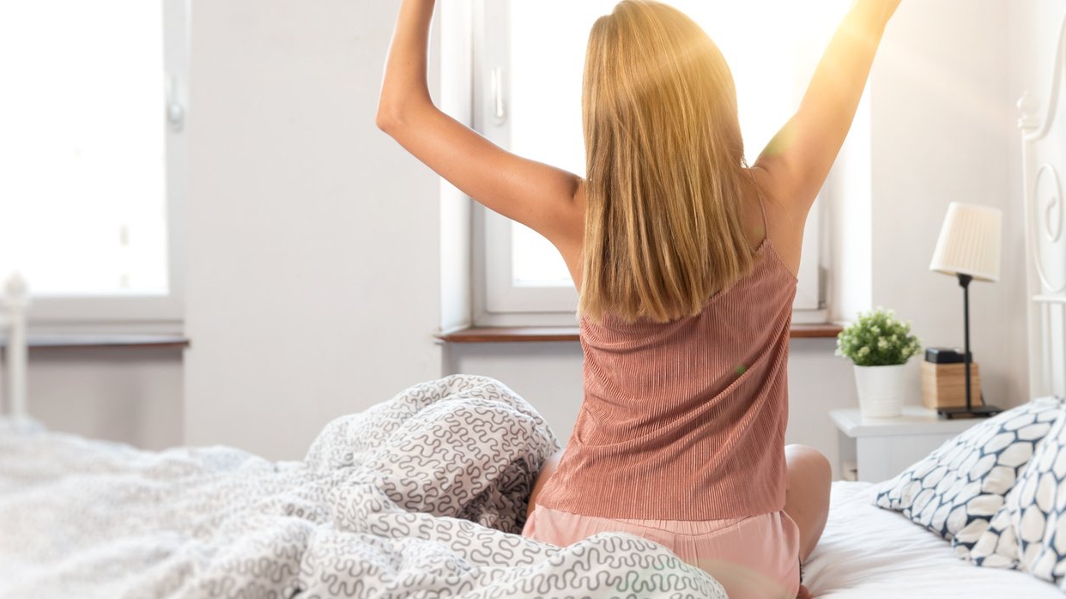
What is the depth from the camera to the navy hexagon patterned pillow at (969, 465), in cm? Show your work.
Opposite edges: (1052, 396), (957, 546)
True size across the line of sight ≈ 25.1 cm
Size in pixels = sqrt((1052 - 957)^2 + (546 - 396)^2) = 178 px
Focal length ≈ 970 px
Distance = focal length * true size / size in pixels = 970 * 25.1 / 178 = 136.8 cm
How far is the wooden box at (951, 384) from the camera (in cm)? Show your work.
Opposite edges: (920, 385), (981, 385)
True size across the line of sight ≈ 12.7 cm
Size in pixels = 981 - 920 = 61 px
Distance = focal length * true size / size in pixels = 970 * 12.7 / 61 = 202.0 cm
